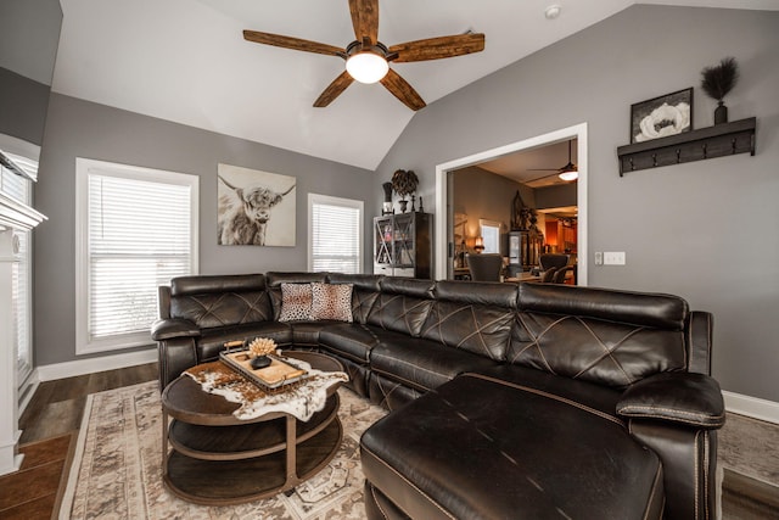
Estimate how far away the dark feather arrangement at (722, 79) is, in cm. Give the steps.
Opposite edges: (722, 59), (722, 102)
Actual span ≈ 32.3 cm
Span in pixels = 102 - 59 = 43 px
Focal length ≈ 310 px
Distance = focal length × actual span / span in pixels = 310 × 32.3 / 43 = 232.9 cm
